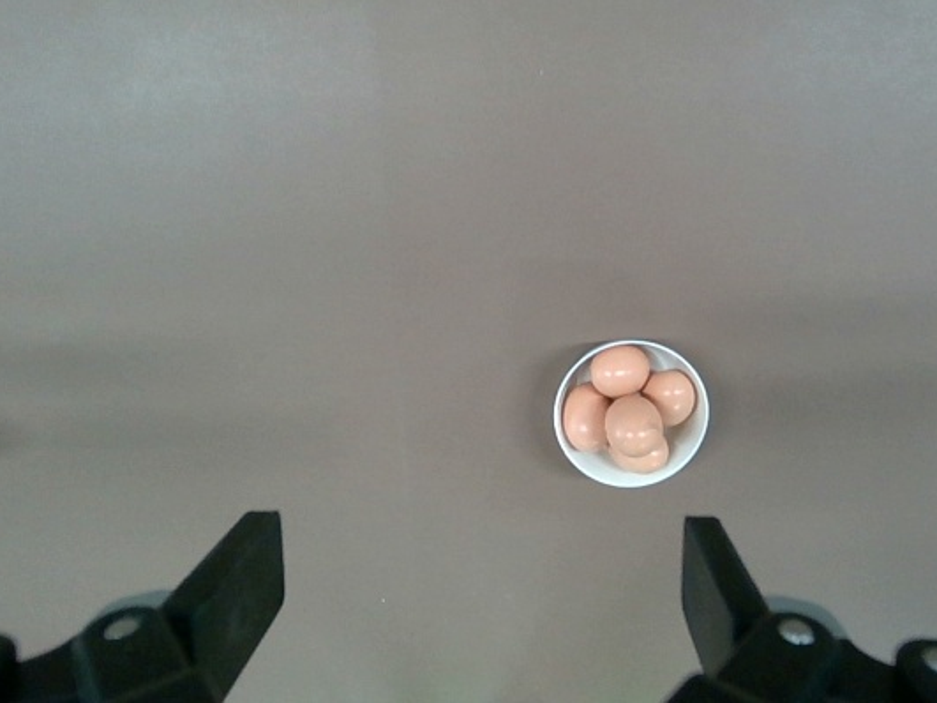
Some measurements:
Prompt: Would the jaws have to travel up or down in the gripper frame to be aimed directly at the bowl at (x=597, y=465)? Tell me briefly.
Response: The gripper should go down.

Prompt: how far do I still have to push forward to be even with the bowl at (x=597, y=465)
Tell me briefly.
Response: Around 358 mm forward.

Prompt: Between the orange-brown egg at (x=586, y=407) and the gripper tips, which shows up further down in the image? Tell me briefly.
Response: In the image, the gripper tips appear further down.

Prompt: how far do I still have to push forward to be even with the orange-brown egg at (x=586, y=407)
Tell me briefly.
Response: Around 353 mm forward.

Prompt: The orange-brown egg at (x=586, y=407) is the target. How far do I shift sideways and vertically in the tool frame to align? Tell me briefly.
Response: Move 55 mm to the right and 78 mm down.

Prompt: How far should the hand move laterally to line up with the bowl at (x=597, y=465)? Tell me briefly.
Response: About 64 mm to the right.

